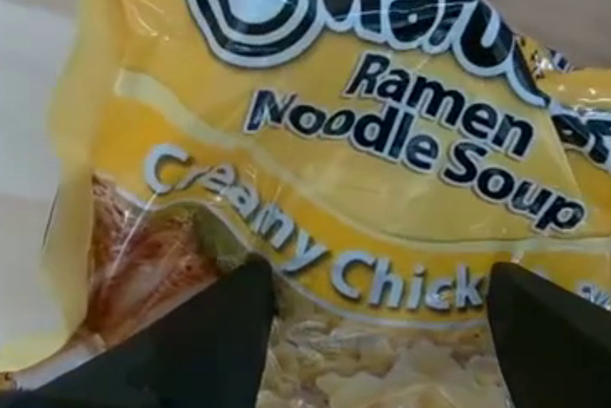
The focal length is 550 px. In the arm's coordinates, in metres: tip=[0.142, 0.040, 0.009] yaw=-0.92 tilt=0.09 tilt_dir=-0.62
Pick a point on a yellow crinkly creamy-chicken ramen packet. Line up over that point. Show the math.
Yellow crinkly creamy-chicken ramen packet: at (374, 174)
Going straight down, the gripper lands at: (386, 283)
Gap right in the image ≈ -0.005 m
Gap up in the image ≈ 0.024 m
Image right, in the arm's axes = (cos(yaw), sin(yaw)) = (cos(-0.92), sin(-0.92)) = (0.606, -0.796)
Image up, in the arm's axes = (-sin(yaw), cos(yaw)) = (0.796, 0.606)
Move = gap right · image right + gap up · image up = -0.005 · (0.606, -0.796) + 0.024 · (0.796, 0.606) = (0.016, 0.019) m
Goal = tip + move = (0.142, 0.040) + (0.016, 0.019) = (0.158, 0.059) m
Length of the move = √(0.016² + 0.019²) = 0.025 m
Lined up before moving (within 0.02 m)? 0.025 ≥ 0.02, so no
